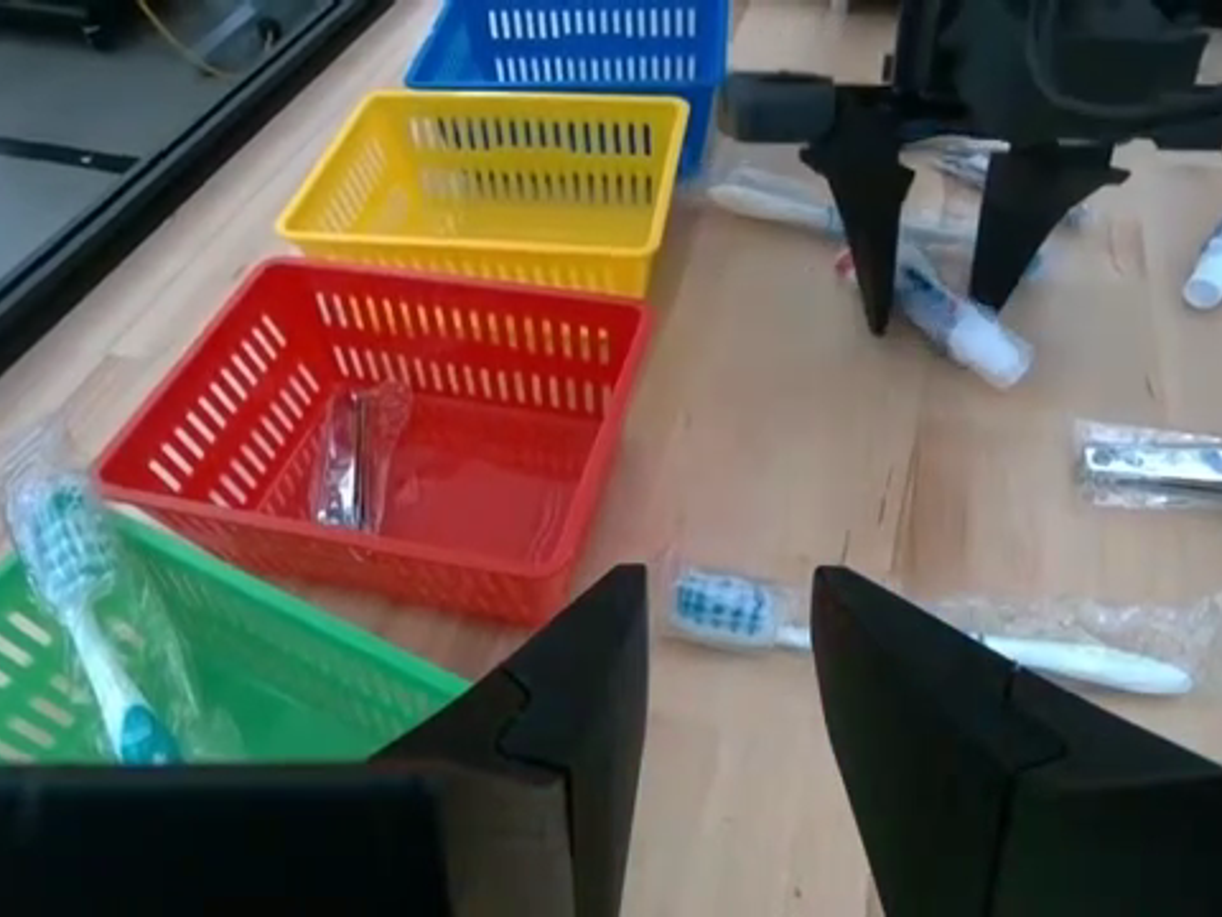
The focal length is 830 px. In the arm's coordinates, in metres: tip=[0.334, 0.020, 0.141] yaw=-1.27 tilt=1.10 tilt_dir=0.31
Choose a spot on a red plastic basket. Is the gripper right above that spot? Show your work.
Red plastic basket: pixel (411, 436)
Where the gripper would land: (711, 914)
Offset right in the picture ≈ -0.109 m
Offset up in the picture ≈ 0.166 m
Picture right, in the arm's axes = (cos(yaw), sin(yaw)) = (cos(-1.27), sin(-1.27)) = (0.296, -0.955)
Picture up, in the arm's axes = (-sin(yaw), cos(yaw)) = (0.955, 0.296)
Move = offset right · picture right + offset up · picture up = -0.109 · (0.296, -0.955) + 0.166 · (0.955, 0.296) = (0.126, 0.153) m
New position = tip + move = (0.334, 0.020) + (0.126, 0.153) = (0.460, 0.173) m
Length of the move = √(0.126² + 0.153²) = 0.198 m
Lined up (within 0.02 m)? 0.198 ≥ 0.02, so no
